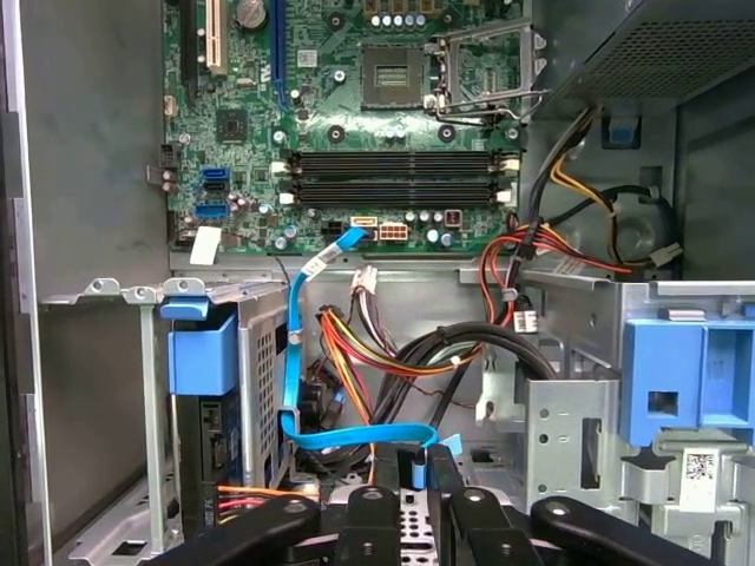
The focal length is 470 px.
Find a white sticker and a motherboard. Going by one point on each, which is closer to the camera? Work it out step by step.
White sticker: pixel (698, 460), depth ~ 17.8 cm
Motherboard: pixel (323, 117), depth ~ 31.8 cm
Depths: 17.8 < 31.8
Closer to the camera: white sticker
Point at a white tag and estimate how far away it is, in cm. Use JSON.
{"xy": [208, 236], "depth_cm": 27.2}
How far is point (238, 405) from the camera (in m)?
0.20
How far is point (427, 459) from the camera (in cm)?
14.7
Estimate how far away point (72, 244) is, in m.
0.24
